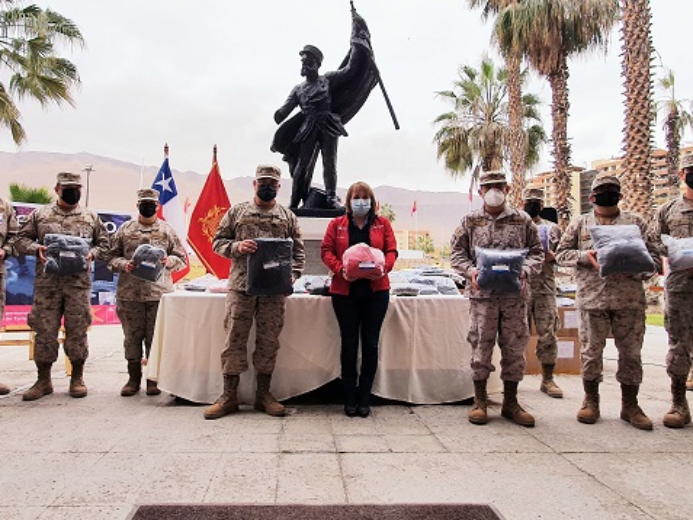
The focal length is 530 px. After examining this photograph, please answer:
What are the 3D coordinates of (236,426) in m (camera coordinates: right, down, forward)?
(-0.77, 1.16, 3.67)

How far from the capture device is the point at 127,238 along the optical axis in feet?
16.2

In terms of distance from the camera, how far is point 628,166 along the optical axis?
13064mm

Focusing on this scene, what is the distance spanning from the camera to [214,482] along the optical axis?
259 cm

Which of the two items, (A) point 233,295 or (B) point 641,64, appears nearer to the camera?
(A) point 233,295

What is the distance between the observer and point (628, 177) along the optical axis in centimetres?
1297

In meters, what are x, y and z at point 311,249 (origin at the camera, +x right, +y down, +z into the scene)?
(-0.37, -0.12, 5.62)

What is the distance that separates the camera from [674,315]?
387cm

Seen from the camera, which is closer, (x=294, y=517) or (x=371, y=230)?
(x=294, y=517)

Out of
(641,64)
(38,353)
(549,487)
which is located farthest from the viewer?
(641,64)

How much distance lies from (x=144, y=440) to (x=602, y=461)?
2.75 metres

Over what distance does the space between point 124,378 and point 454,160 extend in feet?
67.3

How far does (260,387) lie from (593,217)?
2881 mm

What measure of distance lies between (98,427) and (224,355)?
3.20ft

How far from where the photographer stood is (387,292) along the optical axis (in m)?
4.04

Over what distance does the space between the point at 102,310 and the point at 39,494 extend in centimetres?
844

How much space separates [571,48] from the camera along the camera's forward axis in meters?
16.4

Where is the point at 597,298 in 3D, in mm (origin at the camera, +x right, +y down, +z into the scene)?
(1850, 284, 3926)

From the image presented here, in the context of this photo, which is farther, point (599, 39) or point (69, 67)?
point (599, 39)

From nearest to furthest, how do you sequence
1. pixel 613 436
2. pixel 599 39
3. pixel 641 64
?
pixel 613 436 < pixel 641 64 < pixel 599 39

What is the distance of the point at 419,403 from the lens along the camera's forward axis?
4.41 meters

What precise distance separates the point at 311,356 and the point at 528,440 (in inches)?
68.5

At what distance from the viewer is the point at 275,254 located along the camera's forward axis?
12.5 feet
